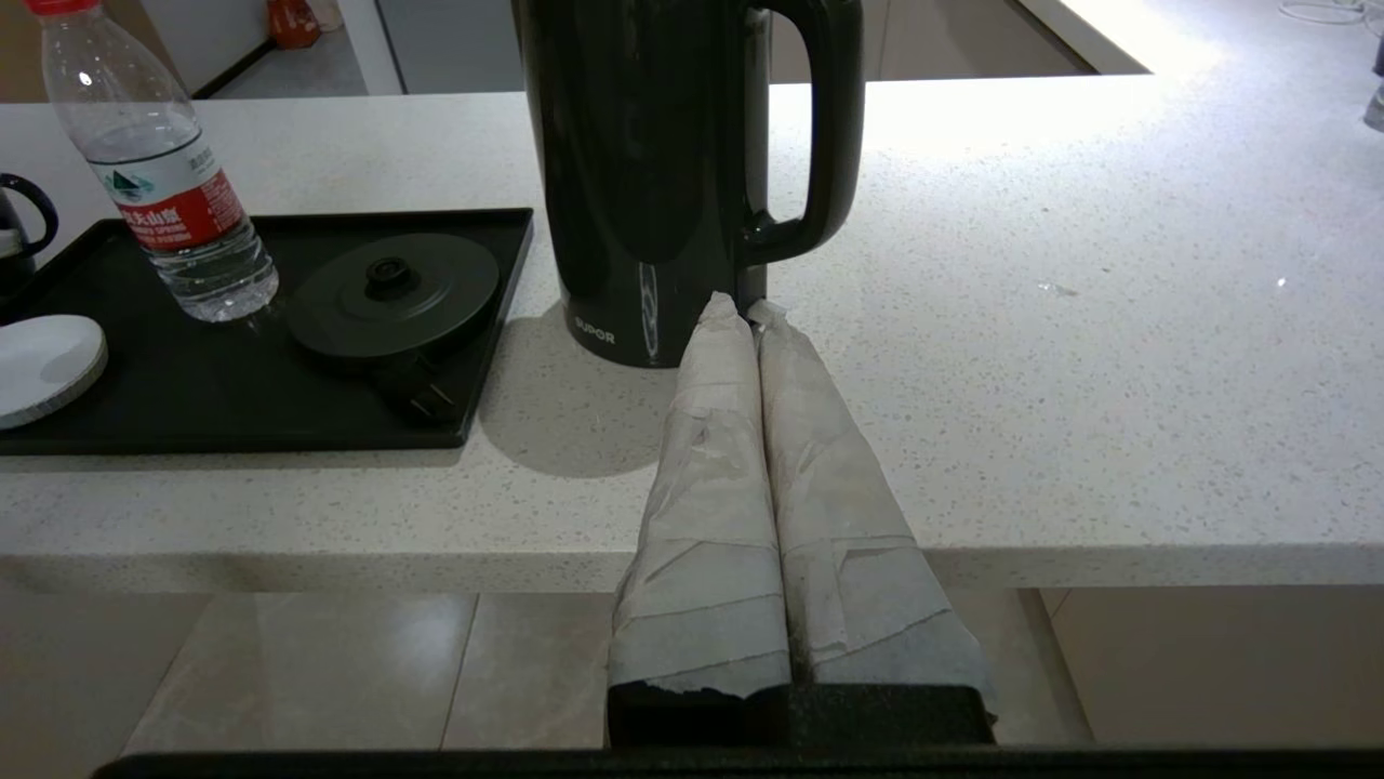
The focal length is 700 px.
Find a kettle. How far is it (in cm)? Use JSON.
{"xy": [646, 68], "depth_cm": 31.1}
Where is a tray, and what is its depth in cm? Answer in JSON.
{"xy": [209, 387], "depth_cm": 43.4}
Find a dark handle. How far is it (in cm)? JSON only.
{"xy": [838, 61], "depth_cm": 28.9}
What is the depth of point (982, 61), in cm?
126.8
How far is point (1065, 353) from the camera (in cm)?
42.9
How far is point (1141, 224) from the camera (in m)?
0.525
